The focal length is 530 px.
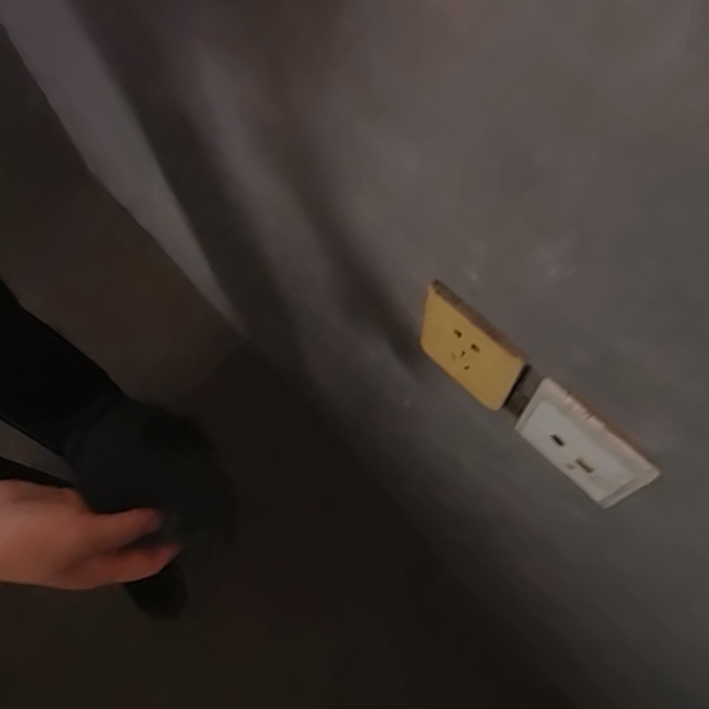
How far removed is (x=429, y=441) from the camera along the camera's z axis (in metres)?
0.641

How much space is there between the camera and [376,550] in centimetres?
112.1

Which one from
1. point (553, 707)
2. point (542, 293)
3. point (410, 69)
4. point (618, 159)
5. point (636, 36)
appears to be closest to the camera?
point (636, 36)

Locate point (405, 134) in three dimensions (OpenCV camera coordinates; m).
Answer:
(0.029, -0.125, 0.302)

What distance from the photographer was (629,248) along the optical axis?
0.226 metres

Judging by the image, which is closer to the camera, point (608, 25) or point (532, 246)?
point (608, 25)

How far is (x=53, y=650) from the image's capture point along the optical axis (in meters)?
1.212

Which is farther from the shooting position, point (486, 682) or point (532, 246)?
point (486, 682)

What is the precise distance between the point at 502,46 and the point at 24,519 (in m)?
0.344

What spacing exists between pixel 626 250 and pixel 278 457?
1.031 m

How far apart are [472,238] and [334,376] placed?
0.501 metres

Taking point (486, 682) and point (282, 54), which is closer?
point (282, 54)

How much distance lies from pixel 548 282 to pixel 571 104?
100mm

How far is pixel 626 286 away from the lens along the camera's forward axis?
24.1 cm

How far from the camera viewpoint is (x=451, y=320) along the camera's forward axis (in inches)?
14.89

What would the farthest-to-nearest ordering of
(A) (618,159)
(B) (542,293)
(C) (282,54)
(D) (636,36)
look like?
(C) (282,54) > (B) (542,293) > (A) (618,159) > (D) (636,36)

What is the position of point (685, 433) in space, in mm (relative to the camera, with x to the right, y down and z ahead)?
(170, 40, 272)

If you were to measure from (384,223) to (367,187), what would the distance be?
0.028 meters

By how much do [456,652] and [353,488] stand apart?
0.380 meters

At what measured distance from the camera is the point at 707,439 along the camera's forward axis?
262mm

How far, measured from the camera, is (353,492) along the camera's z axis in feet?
3.834

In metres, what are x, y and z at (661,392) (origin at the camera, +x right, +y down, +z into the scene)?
(0.155, 0.019, 0.267)

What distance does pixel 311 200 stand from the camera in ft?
1.520
